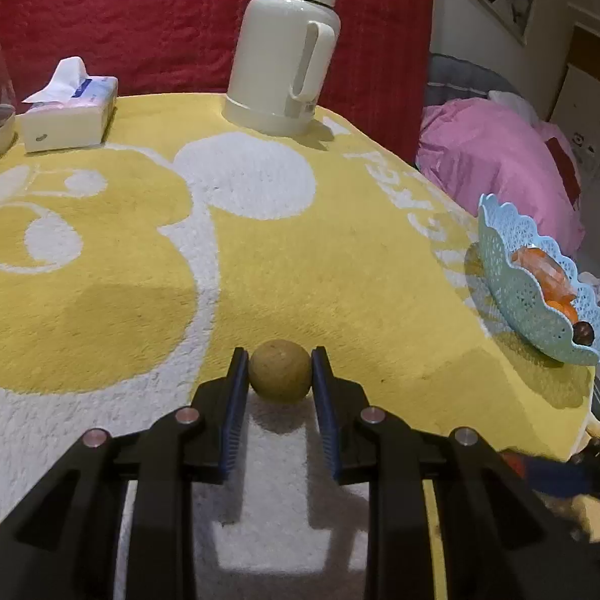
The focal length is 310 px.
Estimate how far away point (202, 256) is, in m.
0.19
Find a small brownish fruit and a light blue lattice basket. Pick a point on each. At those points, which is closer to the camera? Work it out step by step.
Small brownish fruit: at (278, 364), depth ≈ 11.2 cm
Light blue lattice basket: at (510, 234), depth ≈ 28.8 cm
Comparison: 11.2 < 28.8
Closer: small brownish fruit
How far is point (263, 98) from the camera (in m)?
0.33
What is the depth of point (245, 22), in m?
0.28
